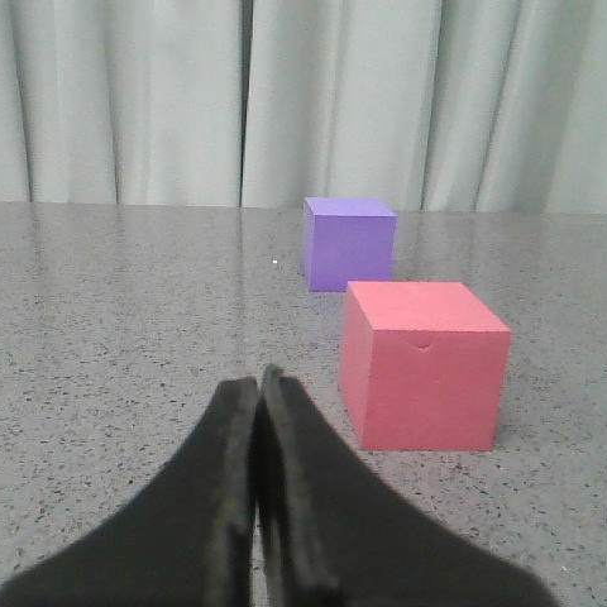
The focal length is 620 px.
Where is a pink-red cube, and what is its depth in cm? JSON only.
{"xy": [424, 347], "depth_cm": 26.4}
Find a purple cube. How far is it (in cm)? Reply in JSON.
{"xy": [348, 230], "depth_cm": 45.2}
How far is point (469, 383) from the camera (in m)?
0.27
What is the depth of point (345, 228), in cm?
45.2
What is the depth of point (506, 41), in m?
0.67
